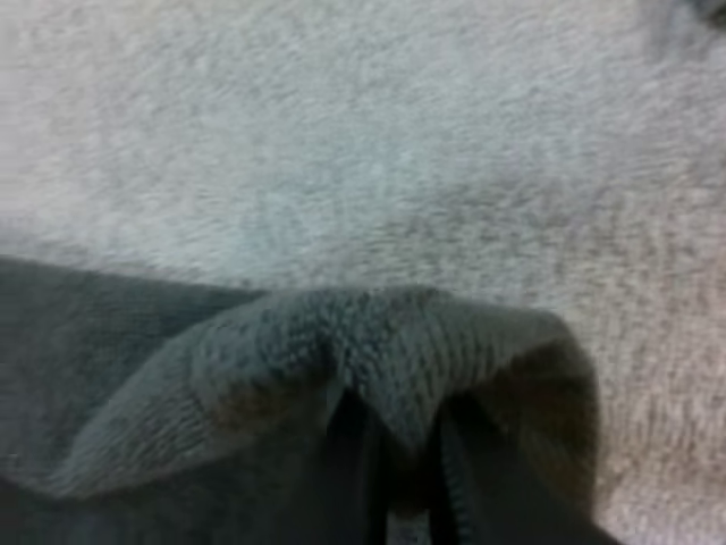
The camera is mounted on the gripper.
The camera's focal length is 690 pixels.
> hey which is further back, the spot at (310, 135) or the spot at (630, 318)
Tell me briefly.
Farther: the spot at (310, 135)
> I'd like to know the distance between the white mat at (342, 114) and the spot at (304, 61). (in cm) Round it. Tell me briefly.
Around 2cm, point to point.
> For this image, determine the depth of the white mat at (342, 114). (in cm) Round it. Tell me briefly.
Close to 18cm.
> What's the spatial distance between the spot at (313, 51) and the spot at (310, 135) in cm? Round it. Answer in a sentence.
They're about 2cm apart.
> Q: distance between the spot at (106, 257) and the spot at (246, 244) in cm? Round it. Answer in a sentence.
I get 5cm.
> Which of the spot at (41, 216) and the spot at (304, 61) is at the front, depth-wise? Answer in a sentence.
The spot at (304, 61) is closest.
> Along the viewing direction, how far away is the spot at (246, 244) in cm? Round it. Answer in a sentence.
It's roughly 19cm from the lens.
> Tell me if the spot at (313, 51) is farther away than the spot at (106, 257).
No
